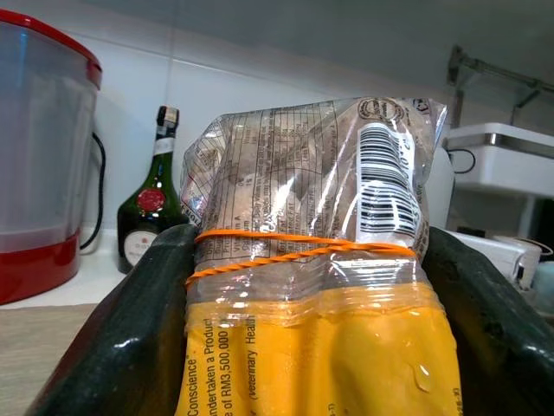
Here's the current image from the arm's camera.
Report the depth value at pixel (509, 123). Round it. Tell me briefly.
It's roughly 81 cm from the lens.
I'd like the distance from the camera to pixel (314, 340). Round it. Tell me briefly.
The camera is 6 cm from pixel (314, 340).
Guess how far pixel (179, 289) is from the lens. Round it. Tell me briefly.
Pixel (179, 289) sits about 7 cm away.
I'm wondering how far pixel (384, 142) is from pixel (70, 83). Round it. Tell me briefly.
Roughly 41 cm in a straight line.
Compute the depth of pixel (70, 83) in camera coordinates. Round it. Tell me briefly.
Its depth is about 38 cm.
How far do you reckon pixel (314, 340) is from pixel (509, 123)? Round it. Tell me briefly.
Around 95 cm, point to point.
